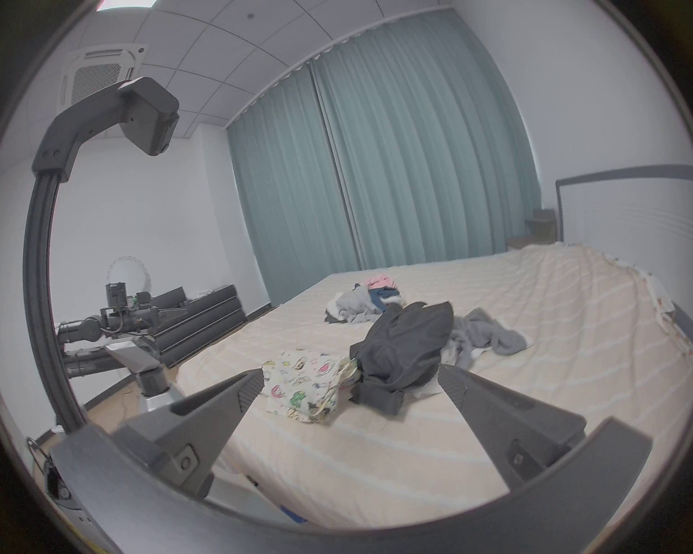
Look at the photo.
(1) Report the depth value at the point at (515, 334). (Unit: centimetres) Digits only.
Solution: 38.2
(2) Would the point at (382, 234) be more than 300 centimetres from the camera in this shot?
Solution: No.
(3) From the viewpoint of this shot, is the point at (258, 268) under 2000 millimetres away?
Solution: No.
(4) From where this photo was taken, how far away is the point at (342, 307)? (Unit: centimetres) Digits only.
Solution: 79.4
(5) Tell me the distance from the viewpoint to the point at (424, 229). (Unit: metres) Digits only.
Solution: 1.560
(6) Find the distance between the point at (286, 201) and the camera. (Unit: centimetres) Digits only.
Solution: 207.5
